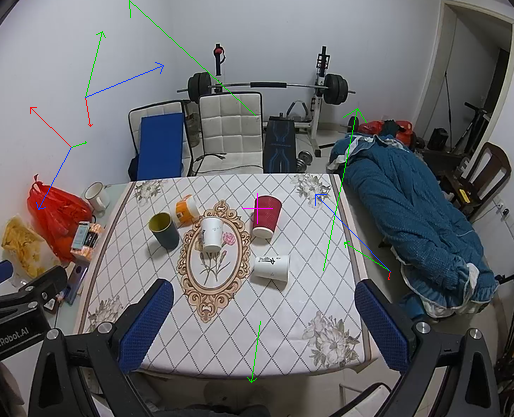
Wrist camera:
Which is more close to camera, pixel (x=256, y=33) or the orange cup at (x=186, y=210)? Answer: The orange cup at (x=186, y=210)
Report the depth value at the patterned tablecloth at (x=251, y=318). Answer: 50 centimetres
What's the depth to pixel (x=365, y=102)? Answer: 217 centimetres
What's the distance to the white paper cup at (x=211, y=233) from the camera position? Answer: 61 centimetres
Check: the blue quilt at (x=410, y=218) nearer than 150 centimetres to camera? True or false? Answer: True
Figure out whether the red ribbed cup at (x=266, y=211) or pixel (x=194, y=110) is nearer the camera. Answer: The red ribbed cup at (x=266, y=211)
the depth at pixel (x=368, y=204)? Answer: 136 centimetres
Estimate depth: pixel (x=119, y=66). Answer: 94 centimetres
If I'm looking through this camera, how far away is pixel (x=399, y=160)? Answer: 145 centimetres
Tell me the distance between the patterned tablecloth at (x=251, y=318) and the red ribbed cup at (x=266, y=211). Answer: 30 centimetres
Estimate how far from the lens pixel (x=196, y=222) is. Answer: 70 centimetres
